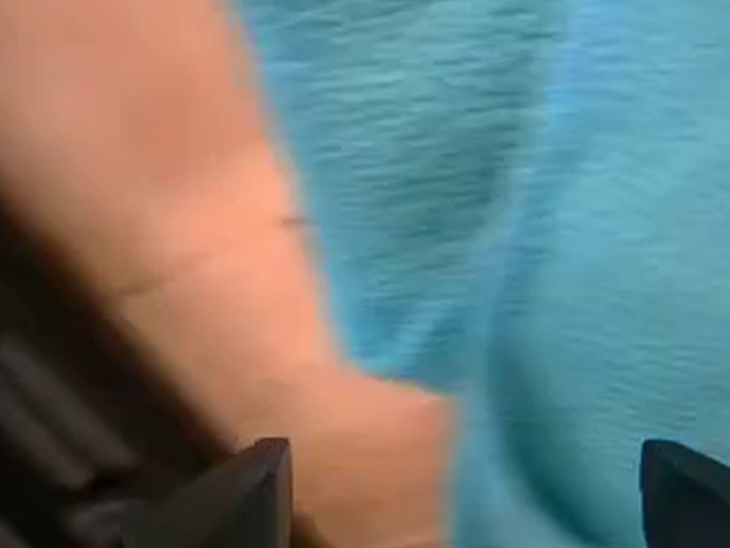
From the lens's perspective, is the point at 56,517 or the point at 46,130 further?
the point at 56,517

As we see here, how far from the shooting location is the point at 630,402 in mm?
125

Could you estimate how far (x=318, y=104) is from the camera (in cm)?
10.9

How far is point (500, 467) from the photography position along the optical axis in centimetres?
13.9

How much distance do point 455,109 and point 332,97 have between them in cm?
1.7

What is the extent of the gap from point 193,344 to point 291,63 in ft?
0.21

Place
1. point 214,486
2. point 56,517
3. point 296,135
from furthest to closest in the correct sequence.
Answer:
1. point 56,517
2. point 296,135
3. point 214,486

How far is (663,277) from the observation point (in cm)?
10.8

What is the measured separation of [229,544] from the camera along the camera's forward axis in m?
0.08

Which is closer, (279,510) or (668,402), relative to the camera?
(279,510)

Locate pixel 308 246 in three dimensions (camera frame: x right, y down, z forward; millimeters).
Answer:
(-9, -4, 126)

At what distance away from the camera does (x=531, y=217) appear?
0.11 m

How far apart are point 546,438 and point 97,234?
0.286 feet

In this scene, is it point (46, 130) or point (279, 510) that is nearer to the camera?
point (279, 510)

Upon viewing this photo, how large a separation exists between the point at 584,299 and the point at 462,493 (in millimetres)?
56

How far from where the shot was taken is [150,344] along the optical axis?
0.502 feet

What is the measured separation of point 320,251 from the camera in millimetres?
123

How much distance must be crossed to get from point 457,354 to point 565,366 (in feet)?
0.06

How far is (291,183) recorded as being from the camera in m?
0.12

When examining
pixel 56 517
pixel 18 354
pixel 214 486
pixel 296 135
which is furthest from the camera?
pixel 56 517

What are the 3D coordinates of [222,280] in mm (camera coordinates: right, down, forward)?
(-25, 1, 138)

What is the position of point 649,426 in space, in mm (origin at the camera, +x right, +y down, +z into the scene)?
(48, 26, 127)
